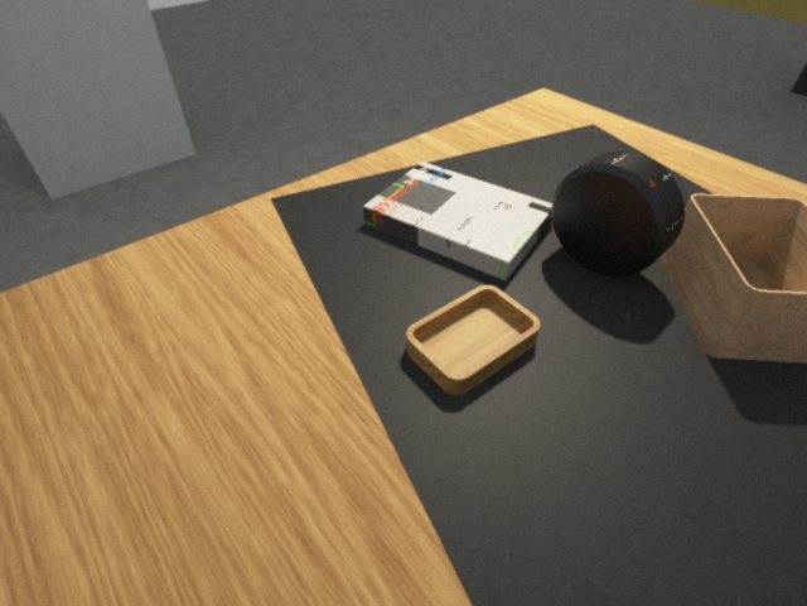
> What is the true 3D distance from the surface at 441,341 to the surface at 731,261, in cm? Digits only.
17.9
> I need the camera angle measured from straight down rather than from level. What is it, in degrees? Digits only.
46
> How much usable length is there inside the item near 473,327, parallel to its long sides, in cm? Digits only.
7.0
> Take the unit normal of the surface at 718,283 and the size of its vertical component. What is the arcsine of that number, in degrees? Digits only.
0
